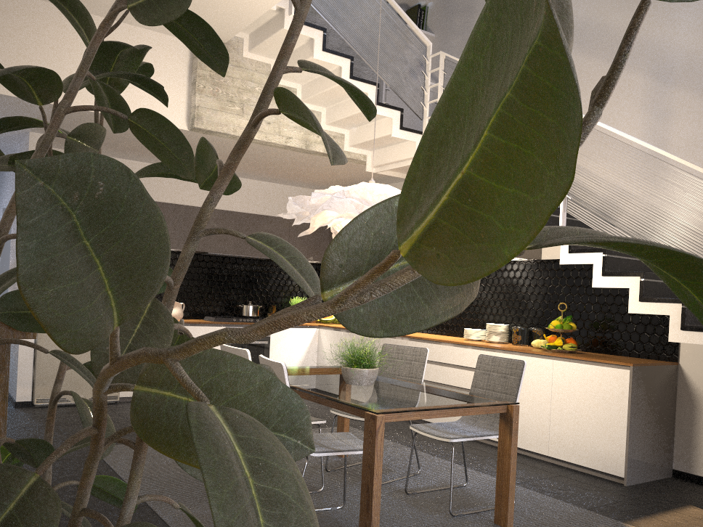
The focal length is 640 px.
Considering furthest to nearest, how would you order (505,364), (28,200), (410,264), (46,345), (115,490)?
(46,345)
(505,364)
(115,490)
(410,264)
(28,200)

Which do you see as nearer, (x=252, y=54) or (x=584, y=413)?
(x=584, y=413)

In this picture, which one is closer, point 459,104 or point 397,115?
point 459,104

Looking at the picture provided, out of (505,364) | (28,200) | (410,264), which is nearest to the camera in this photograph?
(28,200)

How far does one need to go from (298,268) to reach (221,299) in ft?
24.7

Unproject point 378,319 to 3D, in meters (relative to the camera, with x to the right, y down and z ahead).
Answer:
(0.02, 0.04, 0.50)

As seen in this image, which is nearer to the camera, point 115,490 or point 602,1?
point 115,490

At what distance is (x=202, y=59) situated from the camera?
122cm

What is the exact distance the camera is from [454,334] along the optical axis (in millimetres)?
7003

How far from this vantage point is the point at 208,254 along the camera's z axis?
805 cm

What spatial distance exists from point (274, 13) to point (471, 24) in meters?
2.53

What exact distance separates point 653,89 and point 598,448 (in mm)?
2925

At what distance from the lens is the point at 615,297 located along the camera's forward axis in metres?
5.42

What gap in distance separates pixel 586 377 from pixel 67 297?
499 cm

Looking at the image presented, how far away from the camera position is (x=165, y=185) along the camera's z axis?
7812 millimetres

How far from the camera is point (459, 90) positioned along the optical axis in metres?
0.38

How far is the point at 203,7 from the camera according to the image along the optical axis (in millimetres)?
5352

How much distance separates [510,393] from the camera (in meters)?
4.03

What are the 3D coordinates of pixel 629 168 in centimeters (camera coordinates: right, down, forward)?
(188, -64, 439)

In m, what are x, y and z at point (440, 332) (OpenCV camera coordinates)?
(1.00, 0.78, 7.20)

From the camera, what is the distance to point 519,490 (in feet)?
14.1

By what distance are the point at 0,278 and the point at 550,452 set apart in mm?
4784

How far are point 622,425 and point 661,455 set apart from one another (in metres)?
0.51
